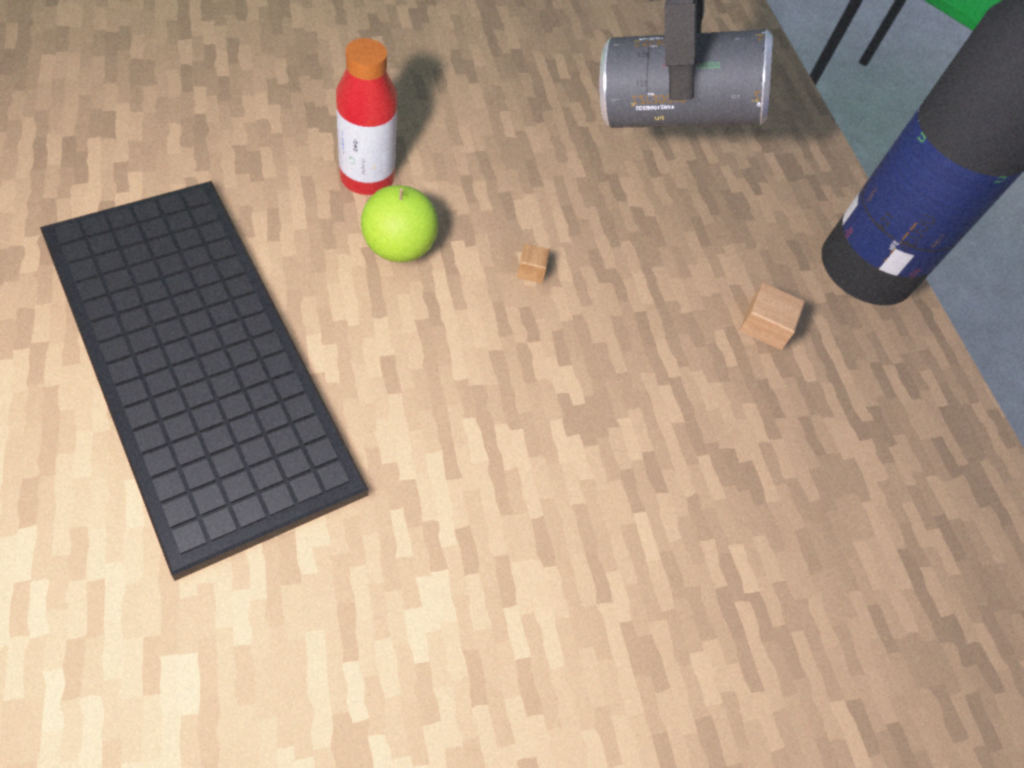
**Question:** Along the viewing direction, how far away is the bottle located at <366, 119> in inches?
**Answer:** 24.8 in.

**Question:** Compare the depth of the can located at <716, 81> and the spot at pixel <195, 140>; which is closer to the camera?
**Answer:** The can located at <716, 81>.

**Question:** what is distance of the spot at pixel <1021, 675> to the camera
Report lengths in inches.
**Answer:** 22.1 in.

**Question:** Work out how far the spot at pixel <875, 242> is from the camera's viewpoint. Report lengths in inches.
**Answer:** 26.4 in.

**Question:** Any idea how far the can located at <716, 81> is from the block located at <772, 316> in inches?
**Answer:** 7.3 in.

